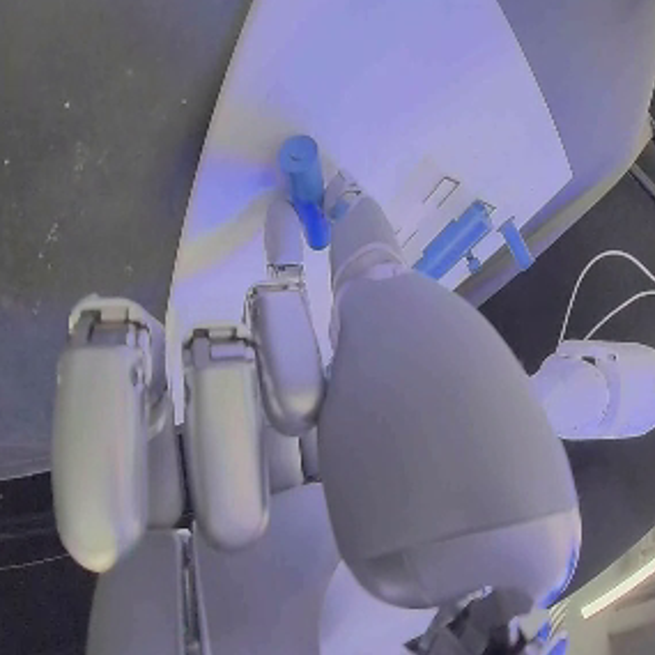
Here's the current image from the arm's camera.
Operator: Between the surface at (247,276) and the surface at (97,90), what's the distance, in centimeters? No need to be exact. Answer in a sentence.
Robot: A straight line from the surface at (247,276) to the surface at (97,90) would be 11 cm long.
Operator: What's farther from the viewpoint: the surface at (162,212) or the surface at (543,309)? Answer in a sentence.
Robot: Of the surface at (162,212) and the surface at (543,309), the one farther from the camera is the surface at (543,309).
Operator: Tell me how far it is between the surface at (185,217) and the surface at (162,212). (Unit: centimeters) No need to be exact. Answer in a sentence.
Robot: In the real scene, the surface at (185,217) and the surface at (162,212) are separated by 1 cm, point to point.
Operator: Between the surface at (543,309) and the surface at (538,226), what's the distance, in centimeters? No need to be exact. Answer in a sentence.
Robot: The vector from the surface at (543,309) to the surface at (538,226) has a length of 33 cm.
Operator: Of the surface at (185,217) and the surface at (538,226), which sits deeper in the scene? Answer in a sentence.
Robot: Between the surface at (538,226) and the surface at (185,217), the one that lies farther from the camera is the surface at (538,226).
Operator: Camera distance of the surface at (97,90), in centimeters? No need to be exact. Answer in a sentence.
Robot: The z-distance from the camera to the surface at (97,90) is 6 cm.
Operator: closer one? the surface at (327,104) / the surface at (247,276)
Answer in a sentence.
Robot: Between the surface at (327,104) and the surface at (247,276), the one that comes first in depth is the surface at (327,104).
